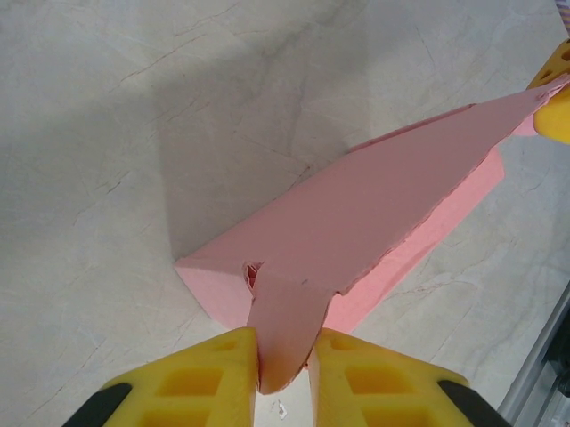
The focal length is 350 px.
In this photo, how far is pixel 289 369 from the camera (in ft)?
0.265

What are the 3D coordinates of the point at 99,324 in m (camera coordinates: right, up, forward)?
(-0.092, -0.056, 0.177)

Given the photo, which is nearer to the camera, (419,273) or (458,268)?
(419,273)

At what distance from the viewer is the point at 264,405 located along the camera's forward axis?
0.697 ft

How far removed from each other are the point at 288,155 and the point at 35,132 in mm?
145

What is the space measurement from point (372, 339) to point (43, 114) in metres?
0.251

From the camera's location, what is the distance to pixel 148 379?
0.065 metres

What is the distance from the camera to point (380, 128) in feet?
0.934

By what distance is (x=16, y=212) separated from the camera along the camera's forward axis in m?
0.166

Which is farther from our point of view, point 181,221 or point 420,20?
point 420,20

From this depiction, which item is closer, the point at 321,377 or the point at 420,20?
the point at 321,377

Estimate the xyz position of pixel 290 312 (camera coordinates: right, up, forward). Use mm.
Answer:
(3, -24, 87)

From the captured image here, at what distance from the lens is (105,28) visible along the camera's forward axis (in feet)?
0.638

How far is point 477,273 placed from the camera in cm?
32.3

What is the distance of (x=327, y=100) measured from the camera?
26.2cm

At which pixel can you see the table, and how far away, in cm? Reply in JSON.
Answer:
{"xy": [134, 133], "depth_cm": 19.5}

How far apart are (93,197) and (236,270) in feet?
0.354

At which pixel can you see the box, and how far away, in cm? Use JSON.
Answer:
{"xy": [383, 197], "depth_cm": 12.0}

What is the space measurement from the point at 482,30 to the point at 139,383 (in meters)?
0.457
